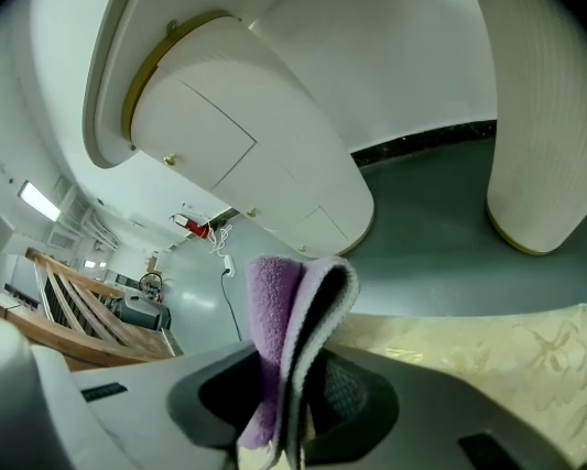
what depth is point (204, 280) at The camera is 139.3 cm from point (204, 280).
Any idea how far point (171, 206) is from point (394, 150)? The distance is about 201.8 cm.
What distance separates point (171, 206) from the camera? Somewhere near 159.0 cm.
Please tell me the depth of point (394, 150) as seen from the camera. Roughly 65.0 cm from the viewpoint.
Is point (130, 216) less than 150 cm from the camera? nope
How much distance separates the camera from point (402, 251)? It's roughly 48.7 cm from the lens.
